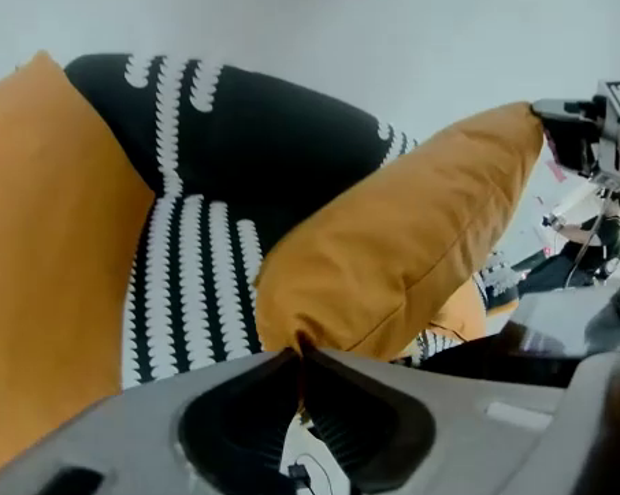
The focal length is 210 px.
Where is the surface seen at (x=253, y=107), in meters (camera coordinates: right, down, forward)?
(-0.115, -0.294, 0.375)

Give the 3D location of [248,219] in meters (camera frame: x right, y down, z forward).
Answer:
(-0.159, -0.073, 0.518)

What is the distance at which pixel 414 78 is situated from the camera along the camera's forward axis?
440 millimetres

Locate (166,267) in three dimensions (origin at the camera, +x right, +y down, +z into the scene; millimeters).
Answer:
(-288, 40, 362)

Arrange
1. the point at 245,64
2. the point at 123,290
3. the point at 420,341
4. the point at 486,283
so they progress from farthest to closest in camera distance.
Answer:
1. the point at 486,283
2. the point at 420,341
3. the point at 245,64
4. the point at 123,290

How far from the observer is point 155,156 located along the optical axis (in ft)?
1.154

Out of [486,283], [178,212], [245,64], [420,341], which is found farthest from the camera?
[486,283]

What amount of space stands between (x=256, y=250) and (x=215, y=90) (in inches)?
13.87

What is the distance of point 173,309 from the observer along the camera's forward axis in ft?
1.085

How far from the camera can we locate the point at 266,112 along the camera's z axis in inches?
15.43

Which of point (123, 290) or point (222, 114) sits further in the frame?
point (222, 114)

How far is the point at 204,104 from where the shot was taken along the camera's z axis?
33.0 cm

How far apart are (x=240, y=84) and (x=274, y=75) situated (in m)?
0.092

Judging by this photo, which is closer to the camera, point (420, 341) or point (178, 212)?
point (178, 212)

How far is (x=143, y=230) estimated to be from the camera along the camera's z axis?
1.229ft

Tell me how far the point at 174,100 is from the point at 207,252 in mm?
318

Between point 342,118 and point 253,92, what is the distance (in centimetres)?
22.7

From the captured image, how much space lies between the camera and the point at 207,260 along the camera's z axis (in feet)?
1.339

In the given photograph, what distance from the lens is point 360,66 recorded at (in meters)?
0.397

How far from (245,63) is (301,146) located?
228 millimetres

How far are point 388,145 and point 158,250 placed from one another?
2.150 ft

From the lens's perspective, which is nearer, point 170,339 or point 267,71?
point 170,339

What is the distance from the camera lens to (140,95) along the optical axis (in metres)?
0.261
